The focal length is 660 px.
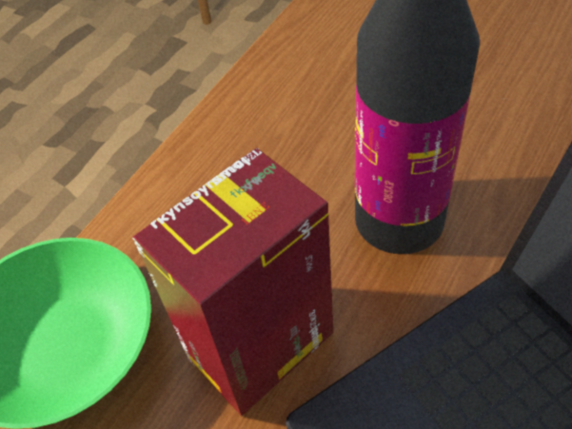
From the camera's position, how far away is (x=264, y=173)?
0.39 meters

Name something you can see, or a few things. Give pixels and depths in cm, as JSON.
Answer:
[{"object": "box", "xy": [245, 276], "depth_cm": 35.1}, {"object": "bowl", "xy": [61, 329], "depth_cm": 51.3}]

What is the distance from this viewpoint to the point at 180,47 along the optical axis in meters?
1.94

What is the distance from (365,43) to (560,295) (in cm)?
22.7

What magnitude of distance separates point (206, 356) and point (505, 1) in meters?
0.53

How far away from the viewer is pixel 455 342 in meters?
0.47

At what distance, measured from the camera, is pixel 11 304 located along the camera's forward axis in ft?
1.71

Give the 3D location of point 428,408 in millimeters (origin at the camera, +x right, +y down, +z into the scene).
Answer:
(97, 132, 444)

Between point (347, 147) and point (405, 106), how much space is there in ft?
0.68

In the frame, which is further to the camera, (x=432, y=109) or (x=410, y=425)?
(x=410, y=425)

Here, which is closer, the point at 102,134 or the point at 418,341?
the point at 418,341

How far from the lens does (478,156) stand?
0.59 metres

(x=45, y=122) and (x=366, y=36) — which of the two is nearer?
(x=366, y=36)

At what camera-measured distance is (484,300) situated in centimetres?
49.1

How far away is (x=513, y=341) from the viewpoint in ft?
1.54

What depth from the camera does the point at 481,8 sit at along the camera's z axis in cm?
72.0

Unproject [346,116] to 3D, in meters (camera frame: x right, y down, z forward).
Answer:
(0.059, -0.095, 0.635)

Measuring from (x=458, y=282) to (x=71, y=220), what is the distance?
4.067 ft
